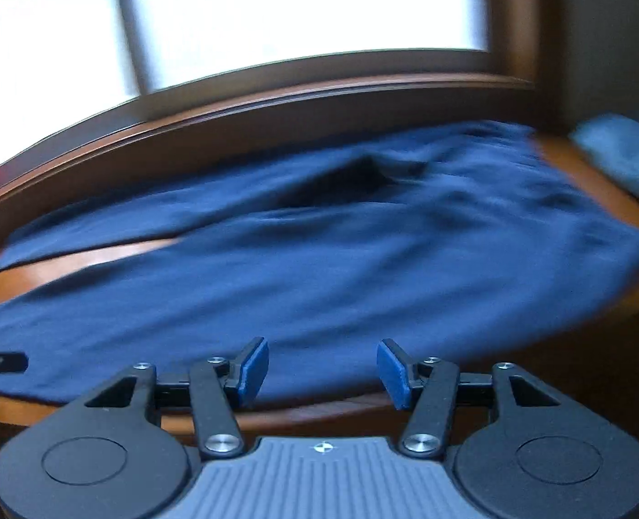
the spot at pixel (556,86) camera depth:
450 millimeters.
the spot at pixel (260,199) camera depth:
321 millimeters.
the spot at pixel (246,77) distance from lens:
508 millimeters.
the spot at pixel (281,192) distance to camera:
318 millimeters.
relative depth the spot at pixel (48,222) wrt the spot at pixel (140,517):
413 millimeters.
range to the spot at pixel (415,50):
507 millimeters.
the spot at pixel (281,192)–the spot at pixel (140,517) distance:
301 millimeters.
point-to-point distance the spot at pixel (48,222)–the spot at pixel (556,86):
940 millimeters.
